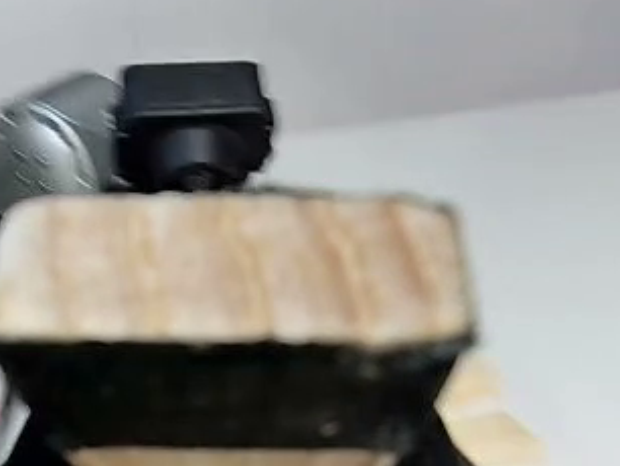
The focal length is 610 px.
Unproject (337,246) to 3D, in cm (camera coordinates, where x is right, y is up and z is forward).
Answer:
(0.2, -0.1, 5.1)

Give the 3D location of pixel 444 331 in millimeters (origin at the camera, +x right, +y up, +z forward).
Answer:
(10, -8, 47)

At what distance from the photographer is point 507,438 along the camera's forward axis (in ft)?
1.17

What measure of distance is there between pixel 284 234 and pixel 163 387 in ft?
0.05

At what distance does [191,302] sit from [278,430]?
15 mm

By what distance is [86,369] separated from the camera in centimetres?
4.8

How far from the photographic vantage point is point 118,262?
0.160 feet

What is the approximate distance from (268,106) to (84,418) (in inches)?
5.13

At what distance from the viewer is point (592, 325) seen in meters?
0.45

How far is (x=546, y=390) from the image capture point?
0.40m

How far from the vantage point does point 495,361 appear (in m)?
0.42

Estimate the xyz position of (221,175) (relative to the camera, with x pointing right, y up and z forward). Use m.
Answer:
(-0.024, 0.015, 0.167)

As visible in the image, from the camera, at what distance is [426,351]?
4.8 centimetres

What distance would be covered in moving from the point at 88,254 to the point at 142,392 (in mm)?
12

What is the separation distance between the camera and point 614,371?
0.41 m

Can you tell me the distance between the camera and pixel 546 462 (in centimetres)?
34.2
